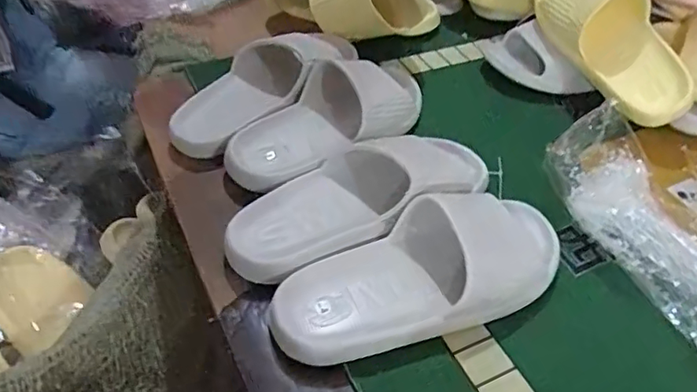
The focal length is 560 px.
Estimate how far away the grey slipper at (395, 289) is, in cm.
46.8
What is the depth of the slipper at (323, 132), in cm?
59.5
